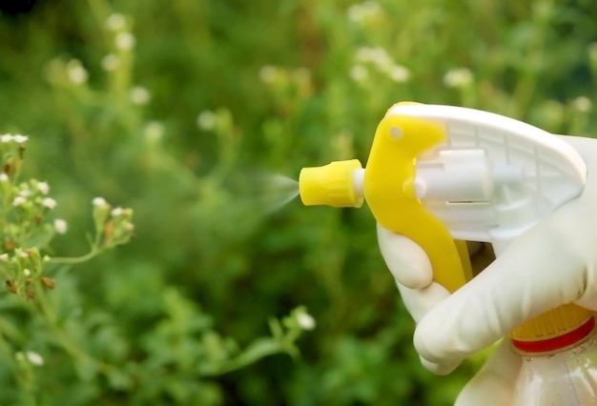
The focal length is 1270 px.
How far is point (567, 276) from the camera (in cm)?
42.7
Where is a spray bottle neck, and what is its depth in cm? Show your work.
Pixel: (554, 330)
Edges: (512, 343), (594, 318)
Size in the image = √((594 − 512)² + (343 − 318)²) = 86 px
Real size ≈ 3.1 cm
Depth = focal length × real size / size in the image = 1270 × 3.1 / 86 = 45.8 cm
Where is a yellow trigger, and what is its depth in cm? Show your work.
Pixel: (403, 197)
Edges: (382, 119), (449, 291)
Size in the image = √((449 − 382)² + (291 − 119)²) = 185 px
Real size ≈ 6.6 cm
Depth = focal length × real size / size in the image = 1270 × 6.6 / 185 = 45.3 cm
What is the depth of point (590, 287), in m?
0.430
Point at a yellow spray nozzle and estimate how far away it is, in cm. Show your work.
Pixel: (331, 185)
Edges: (298, 187), (360, 189)
Size in the image = √((360 − 298)² + (189 − 187)²) = 62 px
Real size ≈ 2.3 cm
Depth = focal length × real size / size in the image = 1270 × 2.3 / 62 = 47.1 cm
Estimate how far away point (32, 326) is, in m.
0.597
